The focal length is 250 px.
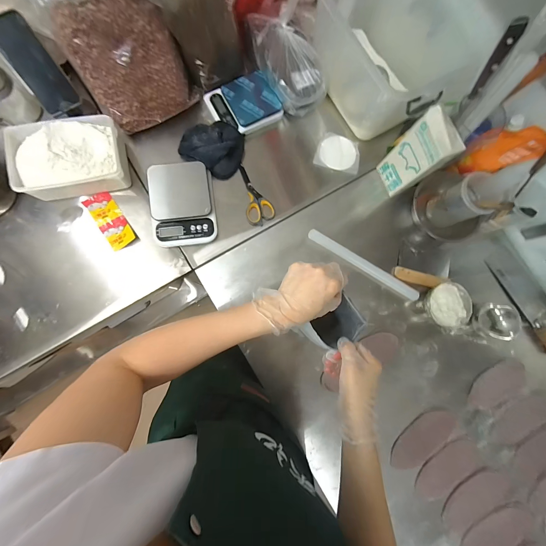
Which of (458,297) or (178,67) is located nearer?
(178,67)

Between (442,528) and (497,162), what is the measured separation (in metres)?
0.886

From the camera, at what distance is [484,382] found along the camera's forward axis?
0.661 meters

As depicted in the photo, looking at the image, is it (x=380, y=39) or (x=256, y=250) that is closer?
(x=256, y=250)

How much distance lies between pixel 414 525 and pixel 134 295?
875 millimetres

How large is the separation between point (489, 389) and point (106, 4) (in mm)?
1179

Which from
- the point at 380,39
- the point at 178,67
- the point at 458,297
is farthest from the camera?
the point at 380,39

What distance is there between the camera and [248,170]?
1418 mm

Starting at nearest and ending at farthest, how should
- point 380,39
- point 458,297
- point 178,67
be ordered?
point 178,67, point 458,297, point 380,39

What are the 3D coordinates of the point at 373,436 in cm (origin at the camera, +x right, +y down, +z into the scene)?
(13.6, 22.1, 34.5)

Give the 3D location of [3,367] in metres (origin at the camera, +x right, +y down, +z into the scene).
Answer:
(-0.583, 0.205, 0.560)

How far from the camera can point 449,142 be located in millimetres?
512

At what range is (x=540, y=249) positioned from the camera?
653 millimetres

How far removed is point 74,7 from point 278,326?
0.652 m

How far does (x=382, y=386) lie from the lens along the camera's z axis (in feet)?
2.151

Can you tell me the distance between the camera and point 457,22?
0.562m

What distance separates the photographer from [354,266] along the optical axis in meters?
0.666

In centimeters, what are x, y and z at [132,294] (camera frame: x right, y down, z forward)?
(-34.6, 5.3, 63.3)

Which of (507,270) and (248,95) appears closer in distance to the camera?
(248,95)

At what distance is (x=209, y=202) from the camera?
61.9 centimetres

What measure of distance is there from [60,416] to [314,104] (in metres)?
0.783

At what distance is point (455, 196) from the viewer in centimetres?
60.9

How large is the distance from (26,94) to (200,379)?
741mm
